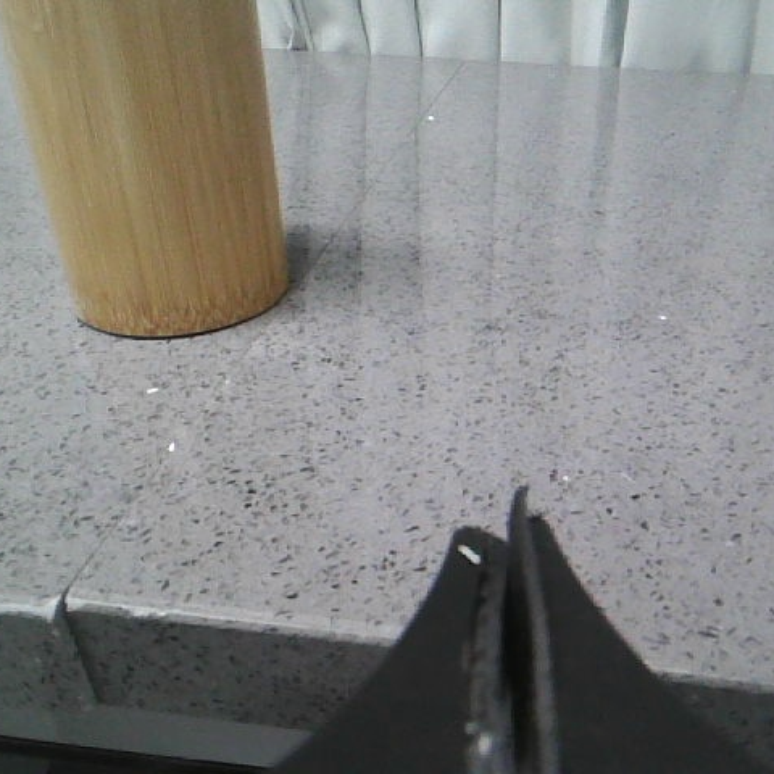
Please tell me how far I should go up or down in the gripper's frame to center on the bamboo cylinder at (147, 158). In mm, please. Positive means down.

-44

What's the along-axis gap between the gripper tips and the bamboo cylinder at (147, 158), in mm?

162

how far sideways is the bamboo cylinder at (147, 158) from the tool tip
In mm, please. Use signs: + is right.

-112

